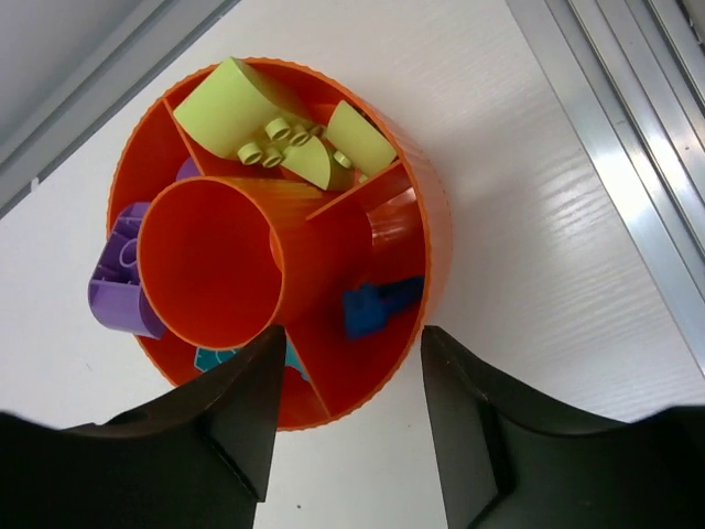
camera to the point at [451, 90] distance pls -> About 0.226 m
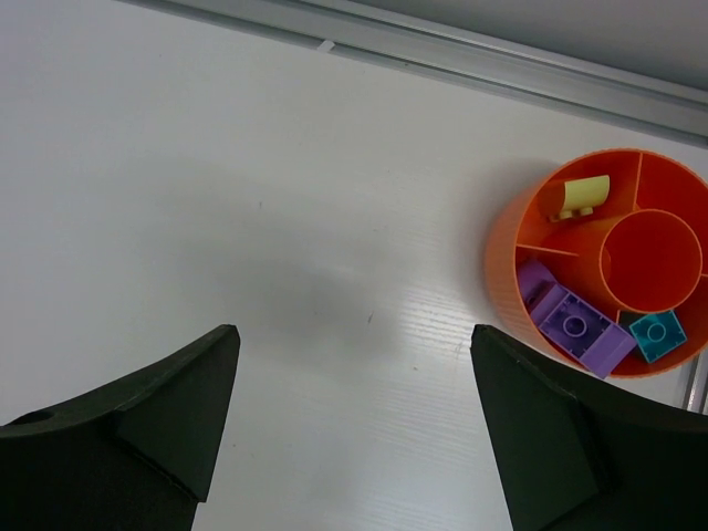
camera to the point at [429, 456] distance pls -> About 0.367 m
